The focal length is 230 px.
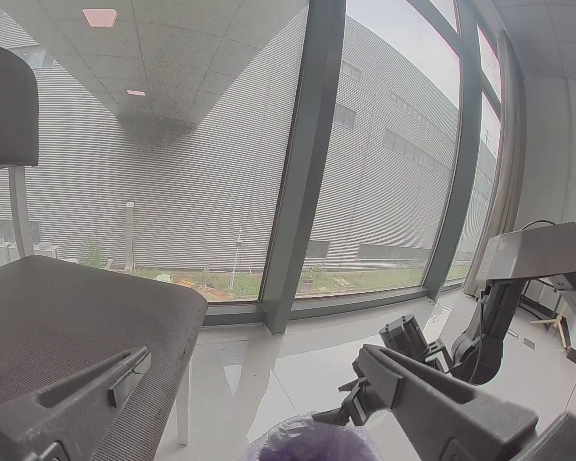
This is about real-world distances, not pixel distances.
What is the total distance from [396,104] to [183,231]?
1.24 metres

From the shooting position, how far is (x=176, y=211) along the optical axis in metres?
0.74

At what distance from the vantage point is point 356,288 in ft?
4.36

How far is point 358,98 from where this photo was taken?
0.97 meters

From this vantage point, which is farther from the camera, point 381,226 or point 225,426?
point 381,226

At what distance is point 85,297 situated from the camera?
0.22 metres

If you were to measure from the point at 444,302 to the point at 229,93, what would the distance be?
2.03m

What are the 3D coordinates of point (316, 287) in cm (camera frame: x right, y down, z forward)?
(15.2, 29.4, 116.8)

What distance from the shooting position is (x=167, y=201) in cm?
71.0

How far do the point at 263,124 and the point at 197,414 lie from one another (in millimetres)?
969

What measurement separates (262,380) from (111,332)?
2.057 ft

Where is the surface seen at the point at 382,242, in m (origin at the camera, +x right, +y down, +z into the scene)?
(0.553, 0.065, 1.304)

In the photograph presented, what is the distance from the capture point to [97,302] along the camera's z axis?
0.22 meters

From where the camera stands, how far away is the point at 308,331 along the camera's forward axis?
3.266 feet

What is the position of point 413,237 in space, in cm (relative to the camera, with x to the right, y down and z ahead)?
(84.9, 4.4, 145.7)

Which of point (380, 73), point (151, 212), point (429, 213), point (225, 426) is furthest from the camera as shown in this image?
point (429, 213)

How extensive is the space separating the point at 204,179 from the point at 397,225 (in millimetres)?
1126

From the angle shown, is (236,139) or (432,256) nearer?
(236,139)

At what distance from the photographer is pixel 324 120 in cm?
74.8

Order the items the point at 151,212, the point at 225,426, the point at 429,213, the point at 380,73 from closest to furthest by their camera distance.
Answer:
the point at 225,426
the point at 151,212
the point at 380,73
the point at 429,213

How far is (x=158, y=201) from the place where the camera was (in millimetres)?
696

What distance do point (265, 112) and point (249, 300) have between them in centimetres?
79.6

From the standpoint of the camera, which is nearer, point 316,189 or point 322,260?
point 316,189
